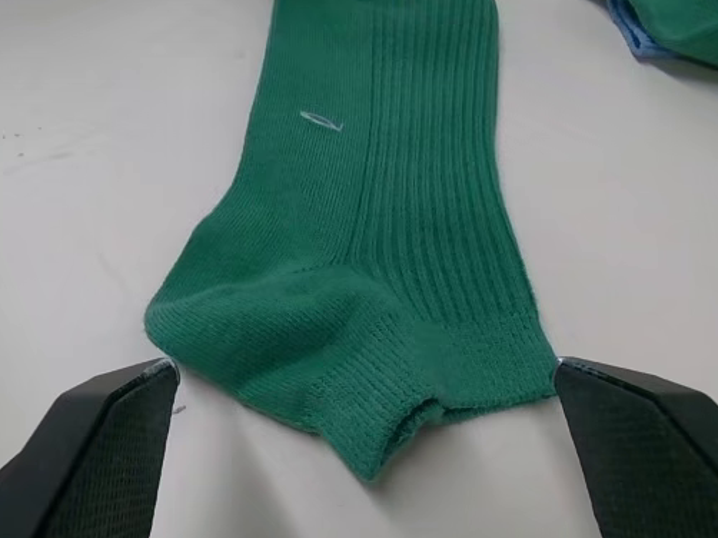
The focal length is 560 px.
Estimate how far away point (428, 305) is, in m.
0.14
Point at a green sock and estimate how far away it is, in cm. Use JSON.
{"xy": [349, 294], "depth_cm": 12.6}
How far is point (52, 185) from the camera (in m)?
0.17
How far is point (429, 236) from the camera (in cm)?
15.0
